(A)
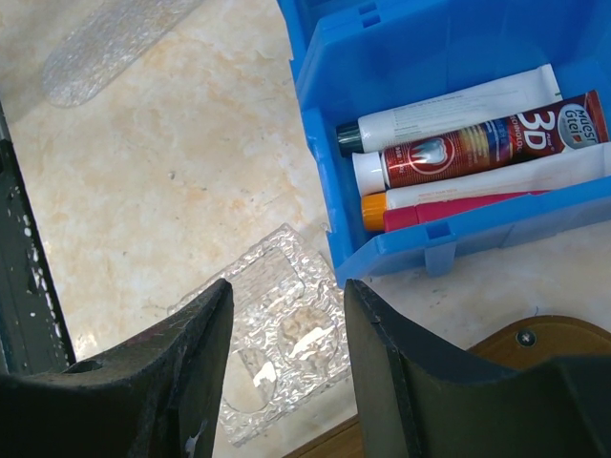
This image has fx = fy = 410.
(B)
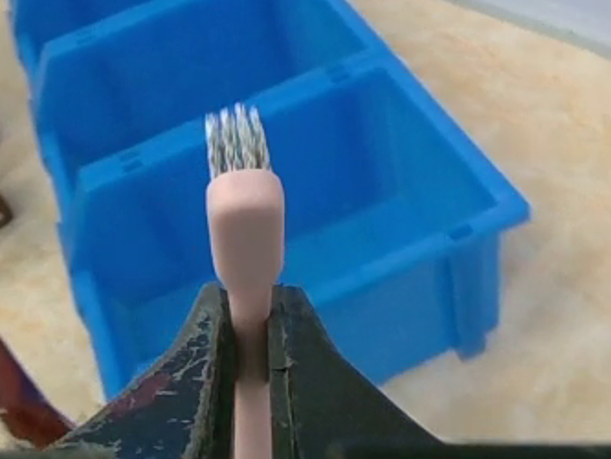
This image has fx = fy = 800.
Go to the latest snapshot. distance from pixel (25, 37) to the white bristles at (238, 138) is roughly 64 cm
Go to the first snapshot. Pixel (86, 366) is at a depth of 7 cm.
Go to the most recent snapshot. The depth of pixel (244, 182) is 11 cm.
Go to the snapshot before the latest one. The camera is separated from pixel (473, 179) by 29 cm.
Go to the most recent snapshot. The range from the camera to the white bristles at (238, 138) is 11 cm.
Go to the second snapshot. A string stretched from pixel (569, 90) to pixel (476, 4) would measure 16 cm.
